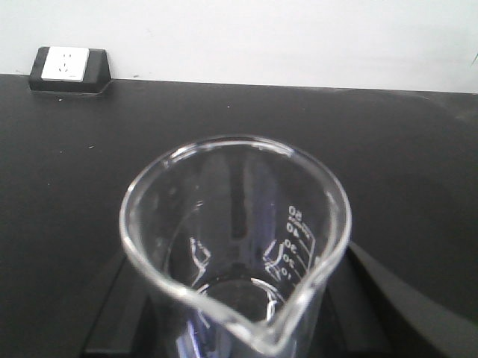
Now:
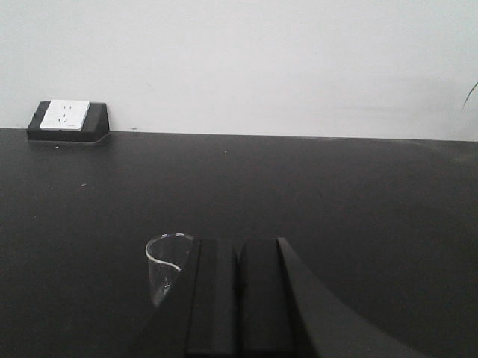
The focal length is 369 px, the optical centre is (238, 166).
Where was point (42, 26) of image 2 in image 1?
out of view
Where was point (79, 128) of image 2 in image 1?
[80, 79]
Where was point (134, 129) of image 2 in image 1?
[136, 77]
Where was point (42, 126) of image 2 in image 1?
[43, 76]
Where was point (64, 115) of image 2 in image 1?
[64, 65]
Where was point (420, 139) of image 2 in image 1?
[425, 91]
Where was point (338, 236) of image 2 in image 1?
hidden
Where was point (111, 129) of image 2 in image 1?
[112, 77]
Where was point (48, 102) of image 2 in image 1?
[47, 49]
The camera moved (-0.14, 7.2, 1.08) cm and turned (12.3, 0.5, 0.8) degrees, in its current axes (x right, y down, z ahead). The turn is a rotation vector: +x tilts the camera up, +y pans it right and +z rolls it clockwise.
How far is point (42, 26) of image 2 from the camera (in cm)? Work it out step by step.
Same point in image 1: out of view, so can't triangulate
Estimated depth ≈ 78.3 cm
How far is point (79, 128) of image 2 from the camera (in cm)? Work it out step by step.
Same point in image 1: (80, 79)
Lens distortion: small
Without the rotation = (80, 79) rotated by (-12.3, -0.5, -0.8) degrees = (80, 162)
Parallax in y = 162 - 128 = 34 px
Pixels from centre = 162 - 166 = -4 px
Depth = (focal length * move down - pixels from centre * move ahead) / parallax = (369 * 7.2 - (-4) * 1.08) / 34 = (2656.8 - (-4.32)) / 34 = 2661.12 / 34 = 78.3 cm
